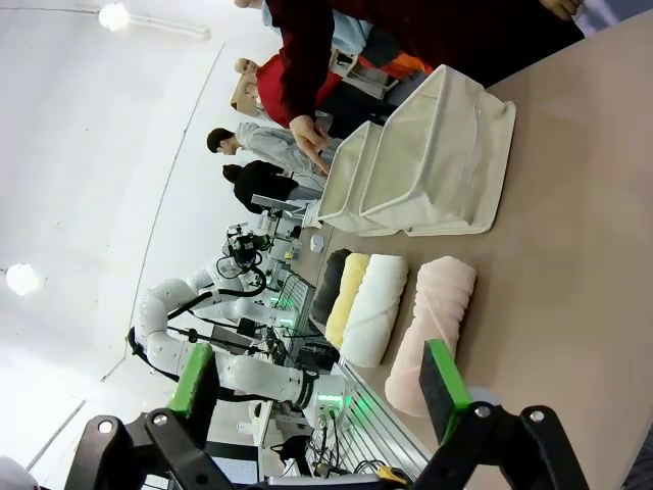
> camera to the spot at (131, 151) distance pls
4.42 m
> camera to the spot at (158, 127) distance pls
4.51 m
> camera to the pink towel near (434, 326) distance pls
0.46 m
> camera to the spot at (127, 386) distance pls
3.93 m
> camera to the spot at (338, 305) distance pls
0.83 m
